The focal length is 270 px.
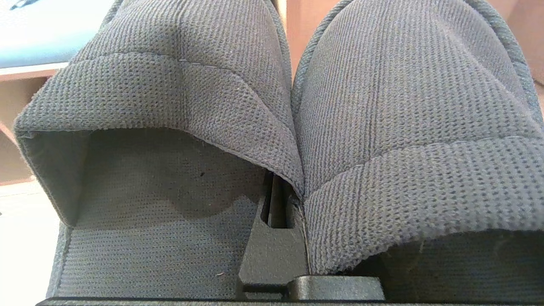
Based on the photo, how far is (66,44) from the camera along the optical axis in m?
0.640

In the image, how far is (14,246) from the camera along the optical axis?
784 millimetres

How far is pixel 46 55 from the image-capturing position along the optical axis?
64.4 centimetres

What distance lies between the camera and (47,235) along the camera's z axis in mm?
802

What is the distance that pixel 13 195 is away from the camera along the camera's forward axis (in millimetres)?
901

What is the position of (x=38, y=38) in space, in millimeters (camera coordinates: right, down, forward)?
(-542, -262, 623)

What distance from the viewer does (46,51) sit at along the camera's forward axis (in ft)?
2.098

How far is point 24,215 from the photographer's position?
0.852m

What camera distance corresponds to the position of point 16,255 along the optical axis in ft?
2.507

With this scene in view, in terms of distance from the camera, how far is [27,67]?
63.8 cm
